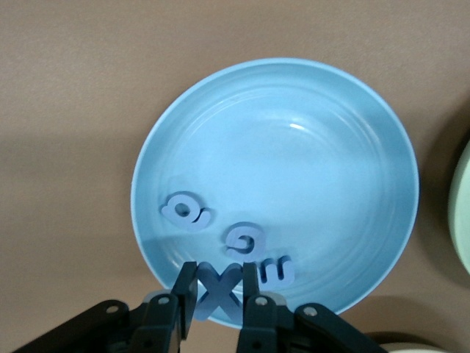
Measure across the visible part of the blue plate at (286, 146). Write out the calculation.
Physical size ≈ 19.1 cm
Edges: (139, 156), (416, 205)
Size in pixels = √((416 - 139)² + (205 - 156)²) = 281 px
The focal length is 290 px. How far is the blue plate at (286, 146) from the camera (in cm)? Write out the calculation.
Depth = focal length · physical size / size in pixels = 290 · 19.1 / 281 = 19.7 cm
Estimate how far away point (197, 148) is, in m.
0.20
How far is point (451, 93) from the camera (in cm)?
20.5
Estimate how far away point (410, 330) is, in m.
0.26
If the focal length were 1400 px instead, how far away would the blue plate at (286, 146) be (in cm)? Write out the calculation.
Depth = focal length · physical size / size in pixels = 1400 · 19.1 / 281 = 95.2 cm
